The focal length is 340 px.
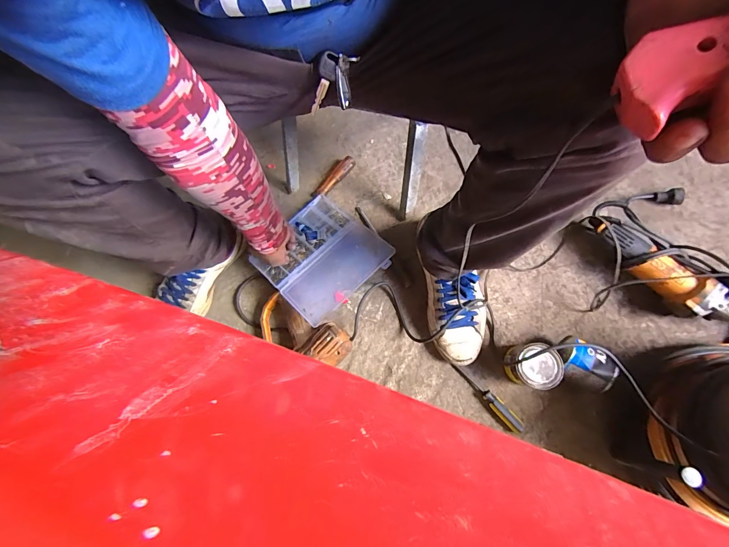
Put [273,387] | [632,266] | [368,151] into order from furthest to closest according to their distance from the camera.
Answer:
[368,151], [632,266], [273,387]

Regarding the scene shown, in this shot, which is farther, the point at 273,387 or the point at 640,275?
the point at 640,275

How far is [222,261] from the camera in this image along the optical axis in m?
0.648

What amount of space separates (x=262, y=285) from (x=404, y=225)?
32.2 cm

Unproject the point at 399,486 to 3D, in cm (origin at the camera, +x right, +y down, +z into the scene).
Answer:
(1.3, 7.7, 12.3)

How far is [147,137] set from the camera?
0.979 ft

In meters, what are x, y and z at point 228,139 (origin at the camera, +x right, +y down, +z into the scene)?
(-0.144, -0.141, 0.359)

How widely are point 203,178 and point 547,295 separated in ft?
2.043

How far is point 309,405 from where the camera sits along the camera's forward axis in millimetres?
150

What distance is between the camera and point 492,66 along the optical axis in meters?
0.304

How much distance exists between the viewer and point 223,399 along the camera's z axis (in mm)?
142

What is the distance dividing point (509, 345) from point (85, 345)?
0.640 m

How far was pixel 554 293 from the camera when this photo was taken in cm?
65.9

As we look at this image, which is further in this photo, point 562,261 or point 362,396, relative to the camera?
point 562,261

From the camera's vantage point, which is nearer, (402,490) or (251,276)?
(402,490)

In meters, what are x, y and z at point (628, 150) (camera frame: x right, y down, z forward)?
(0.191, -0.089, 0.246)

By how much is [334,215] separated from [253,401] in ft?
2.010

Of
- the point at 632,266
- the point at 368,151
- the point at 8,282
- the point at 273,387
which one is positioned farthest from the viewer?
the point at 368,151

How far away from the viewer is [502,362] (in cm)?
62.8

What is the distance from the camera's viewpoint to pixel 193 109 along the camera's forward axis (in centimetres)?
30.2

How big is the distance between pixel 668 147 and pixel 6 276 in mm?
373

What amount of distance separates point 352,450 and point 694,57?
0.749 ft

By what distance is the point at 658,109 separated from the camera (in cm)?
15.8
